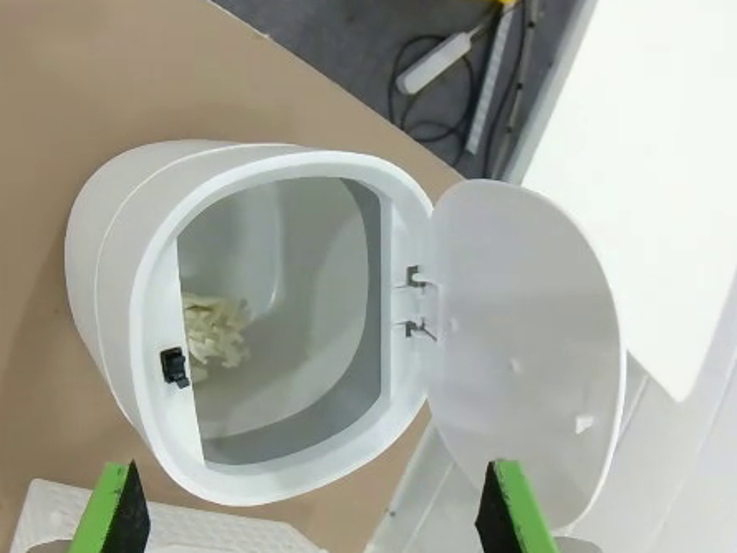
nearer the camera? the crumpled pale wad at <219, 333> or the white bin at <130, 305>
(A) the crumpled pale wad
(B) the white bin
(B) the white bin
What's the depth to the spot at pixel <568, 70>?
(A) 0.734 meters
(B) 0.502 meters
(B) 0.502 meters
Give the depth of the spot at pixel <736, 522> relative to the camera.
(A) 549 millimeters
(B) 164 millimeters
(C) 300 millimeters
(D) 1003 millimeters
(D) 1003 millimeters
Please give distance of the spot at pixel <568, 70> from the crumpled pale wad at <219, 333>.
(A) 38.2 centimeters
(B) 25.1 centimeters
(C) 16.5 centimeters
(A) 38.2 centimeters
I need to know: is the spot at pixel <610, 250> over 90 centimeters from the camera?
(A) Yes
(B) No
(B) No
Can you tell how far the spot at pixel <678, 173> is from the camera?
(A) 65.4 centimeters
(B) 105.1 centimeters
(A) 65.4 centimeters
